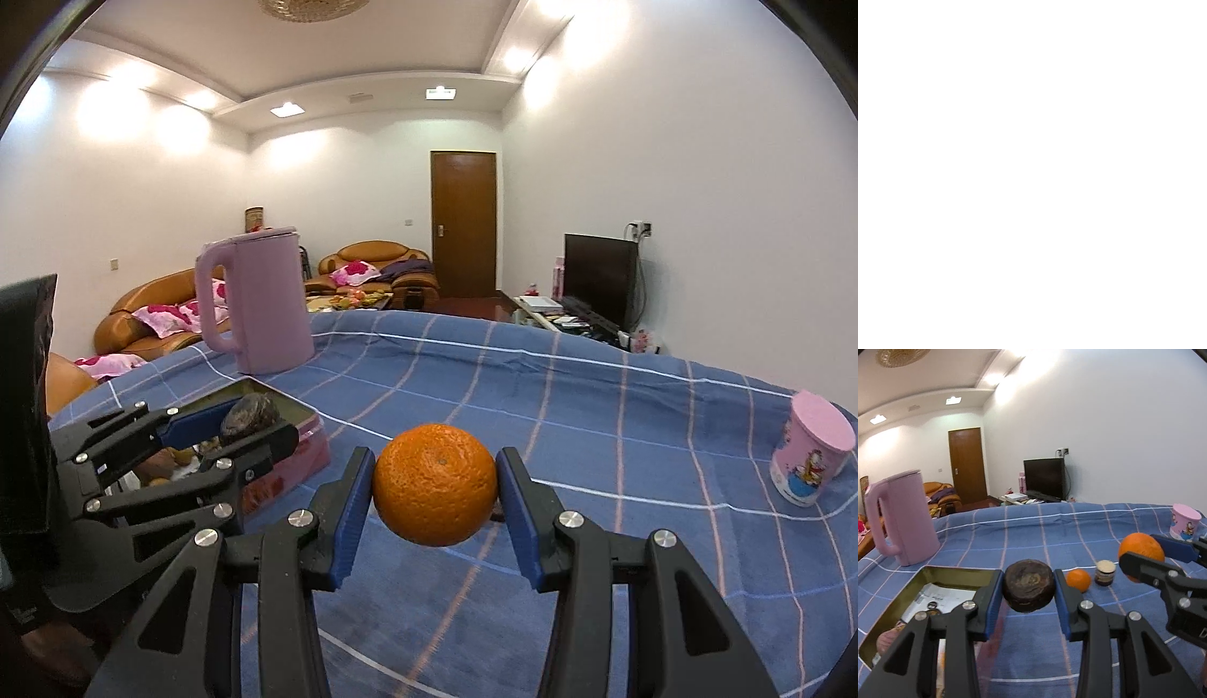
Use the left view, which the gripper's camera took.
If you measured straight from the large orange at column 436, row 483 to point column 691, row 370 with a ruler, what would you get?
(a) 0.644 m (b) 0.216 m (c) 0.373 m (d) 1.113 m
c
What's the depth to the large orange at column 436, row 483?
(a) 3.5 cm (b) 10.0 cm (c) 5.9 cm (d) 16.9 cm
b
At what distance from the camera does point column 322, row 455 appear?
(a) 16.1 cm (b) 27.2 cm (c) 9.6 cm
b
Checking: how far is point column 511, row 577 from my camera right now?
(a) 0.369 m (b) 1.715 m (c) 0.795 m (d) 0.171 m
d
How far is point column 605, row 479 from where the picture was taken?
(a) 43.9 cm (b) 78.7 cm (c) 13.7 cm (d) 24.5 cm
d
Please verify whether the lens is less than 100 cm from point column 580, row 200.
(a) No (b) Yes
a
